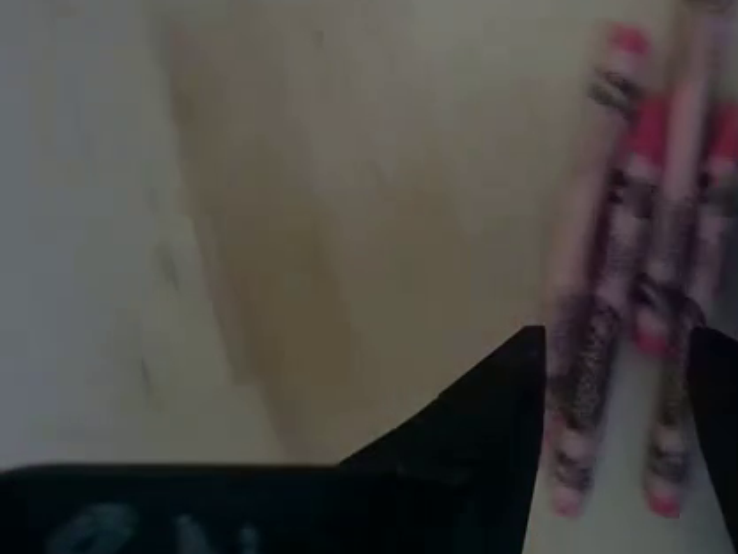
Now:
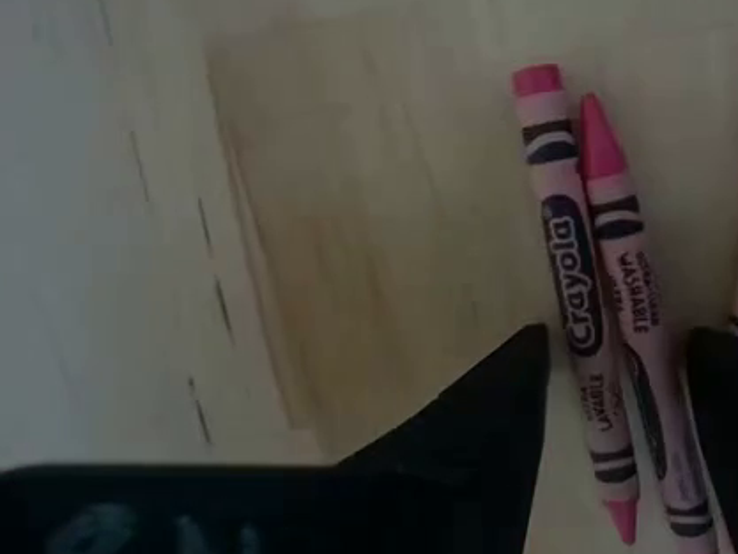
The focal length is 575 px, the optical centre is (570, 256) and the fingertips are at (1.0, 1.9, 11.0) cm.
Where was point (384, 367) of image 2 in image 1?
[329, 324]
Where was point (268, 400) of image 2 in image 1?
[212, 357]
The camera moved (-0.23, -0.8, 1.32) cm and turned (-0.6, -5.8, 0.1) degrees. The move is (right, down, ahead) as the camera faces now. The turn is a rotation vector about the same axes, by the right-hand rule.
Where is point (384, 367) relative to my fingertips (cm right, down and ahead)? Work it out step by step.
Same point in image 1: (329, 324)
Lens distortion: small
With the camera's turn undone = (329, 324) rotated by (0.6, 5.8, -0.1) degrees = (395, 316)
Disparity in y = 316 - 367 = -51 px
Pixels from centre = 316 - 256 = 60 px
Depth = (focal length * move down - pixels from centre * move ahead) / disparity = (575 * (-0.8) - 60 * 1.32) / (-51) = (-460 - 79.2) / (-51) = -539.2 / (-51) = 10.6 cm
Right of the camera = (x - centre x) * depth / focal length = (384 - 570) * 10.6 / 575 = -3.4 cm
Down from the camera = (y - centre y) * depth / focal length = (367 - 256) * 10.6 / 575 = 2.0 cm
Offset = (right, down, depth) - fingertips = (-3.4, 2.0, 10.6) - (1.0, 1.9, 11.0) = (-4.4, 0.1, -0.4) cm
Would the fingertips close on that exact spot? maybe
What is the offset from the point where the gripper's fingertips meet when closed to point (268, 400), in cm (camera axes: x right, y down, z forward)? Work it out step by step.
Same point in image 1: (212, 357)
Lens distortion: small
With the camera's turn undone = (212, 357) rotated by (0.6, 5.8, -0.1) degrees = (289, 346)
Disparity in y = 346 - 400 = -54 px
Pixels from centre = 346 - 256 = 90 px
Depth = (focal length * move down - pixels from centre * move ahead) / disparity = (575 * (-0.8) - 90 * 1.32) / (-54) = (-460 - 118.8) / (-54) = -578.8 / (-54) = 10.7 cm
Right of the camera = (x - centre x) * depth / focal length = (268 - 570) * 10.7 / 575 = -5.6 cm
Down from the camera = (y - centre y) * depth / focal length = (400 - 256) * 10.7 / 575 = 2.7 cm
Offset = (right, down, depth) - fingertips = (-5.6, 2.7, 10.7) - (1.0, 1.9, 11.0) = (-6.6, 0.8, -0.3) cm
Would the fingertips close on that exact spot? no
